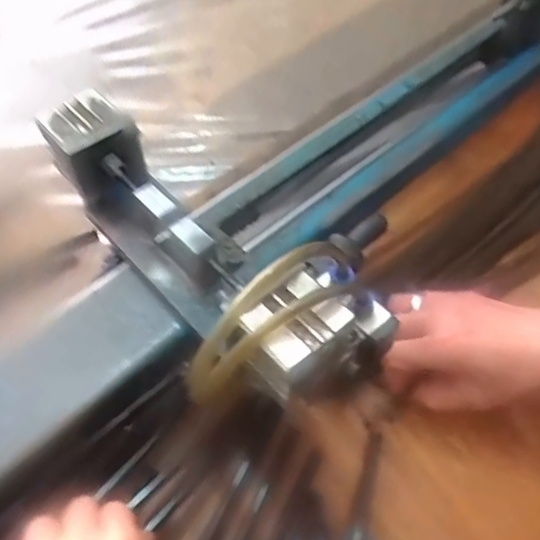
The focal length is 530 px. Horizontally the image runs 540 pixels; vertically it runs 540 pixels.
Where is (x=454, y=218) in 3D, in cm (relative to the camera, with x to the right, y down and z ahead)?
(19.1, -5.4, 55.2)

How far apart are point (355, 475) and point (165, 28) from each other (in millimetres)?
604

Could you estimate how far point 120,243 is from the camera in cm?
39.1

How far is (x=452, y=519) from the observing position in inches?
14.85

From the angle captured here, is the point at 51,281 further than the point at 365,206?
Yes

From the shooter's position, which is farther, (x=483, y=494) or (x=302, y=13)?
(x=302, y=13)

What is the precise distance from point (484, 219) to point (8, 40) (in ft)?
2.21

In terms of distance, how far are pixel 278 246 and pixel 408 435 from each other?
0.573 ft

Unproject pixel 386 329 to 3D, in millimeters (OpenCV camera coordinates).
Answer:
(70, 36, 321)

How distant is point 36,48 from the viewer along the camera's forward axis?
0.74 m

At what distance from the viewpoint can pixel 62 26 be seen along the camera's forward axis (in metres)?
0.77

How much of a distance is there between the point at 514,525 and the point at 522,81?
41.4 centimetres

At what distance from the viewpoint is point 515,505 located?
1.251ft

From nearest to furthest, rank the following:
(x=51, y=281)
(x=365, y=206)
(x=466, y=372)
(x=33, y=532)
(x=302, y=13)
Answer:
1. (x=33, y=532)
2. (x=466, y=372)
3. (x=365, y=206)
4. (x=51, y=281)
5. (x=302, y=13)

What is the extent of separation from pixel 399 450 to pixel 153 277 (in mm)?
223

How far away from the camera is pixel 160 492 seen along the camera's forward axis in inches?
14.96

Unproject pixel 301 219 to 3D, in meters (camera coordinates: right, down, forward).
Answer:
(0.025, -0.041, 0.432)

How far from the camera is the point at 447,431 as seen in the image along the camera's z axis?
1.337 ft

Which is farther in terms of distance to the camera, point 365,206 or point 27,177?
point 27,177

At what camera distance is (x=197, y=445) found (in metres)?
0.40

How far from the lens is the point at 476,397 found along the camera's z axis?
372 mm

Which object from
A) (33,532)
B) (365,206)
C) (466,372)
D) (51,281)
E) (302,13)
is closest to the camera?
(33,532)

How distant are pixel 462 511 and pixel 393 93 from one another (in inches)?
14.25
